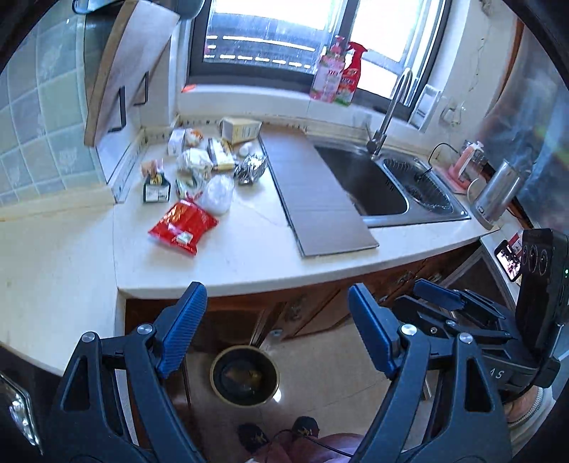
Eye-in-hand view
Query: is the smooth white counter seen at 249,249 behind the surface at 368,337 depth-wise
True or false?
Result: true
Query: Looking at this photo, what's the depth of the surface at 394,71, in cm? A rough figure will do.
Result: 80
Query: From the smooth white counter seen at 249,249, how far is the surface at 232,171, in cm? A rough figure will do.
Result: 22
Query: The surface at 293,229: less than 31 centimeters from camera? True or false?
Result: false
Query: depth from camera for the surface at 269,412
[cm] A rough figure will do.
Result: 71
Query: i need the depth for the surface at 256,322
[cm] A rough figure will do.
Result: 50
